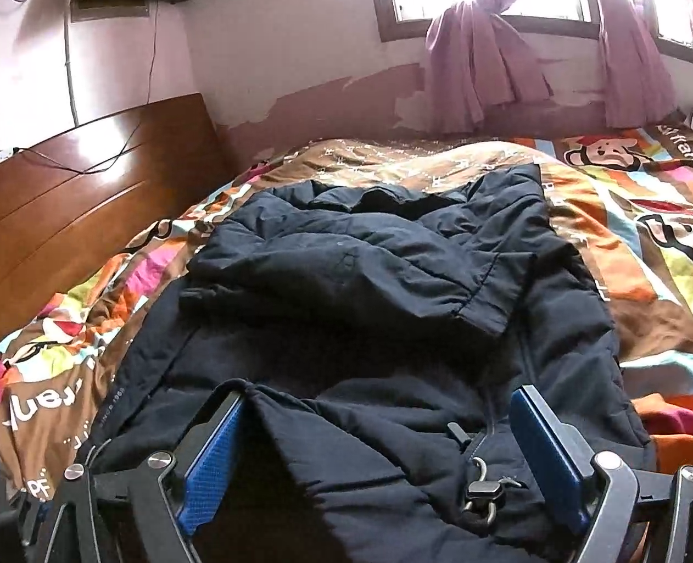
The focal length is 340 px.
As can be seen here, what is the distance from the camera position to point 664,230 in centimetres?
37.0

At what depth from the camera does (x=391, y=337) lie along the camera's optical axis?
0.838 feet

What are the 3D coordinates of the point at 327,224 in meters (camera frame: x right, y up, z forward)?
(-0.022, 0.065, 0.380)

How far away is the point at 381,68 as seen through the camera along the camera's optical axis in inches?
45.25

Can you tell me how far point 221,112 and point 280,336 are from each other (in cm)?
154.1

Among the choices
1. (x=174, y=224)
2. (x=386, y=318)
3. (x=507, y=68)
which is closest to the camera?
(x=386, y=318)

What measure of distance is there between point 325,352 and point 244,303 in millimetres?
104

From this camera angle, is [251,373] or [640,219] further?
[640,219]

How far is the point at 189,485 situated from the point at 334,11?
1.522 meters

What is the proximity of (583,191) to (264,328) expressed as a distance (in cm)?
49.2

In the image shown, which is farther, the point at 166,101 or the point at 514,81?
the point at 166,101

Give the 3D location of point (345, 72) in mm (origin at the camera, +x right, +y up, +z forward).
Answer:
(-24, 861, 1198)

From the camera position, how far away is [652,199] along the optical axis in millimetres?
499

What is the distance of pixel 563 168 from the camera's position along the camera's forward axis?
1.608 ft

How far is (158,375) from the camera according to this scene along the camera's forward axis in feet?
0.980

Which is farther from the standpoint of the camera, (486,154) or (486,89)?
(486,89)

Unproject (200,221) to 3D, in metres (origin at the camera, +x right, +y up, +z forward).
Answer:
(-0.373, 0.153, 0.791)

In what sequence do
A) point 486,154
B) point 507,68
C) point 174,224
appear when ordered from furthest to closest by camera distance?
point 507,68 > point 174,224 > point 486,154

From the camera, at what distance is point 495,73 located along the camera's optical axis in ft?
3.128

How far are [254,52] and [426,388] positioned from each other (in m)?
1.576

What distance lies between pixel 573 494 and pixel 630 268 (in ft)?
1.117

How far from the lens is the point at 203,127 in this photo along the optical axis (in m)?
1.341

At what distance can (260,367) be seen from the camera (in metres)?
0.277
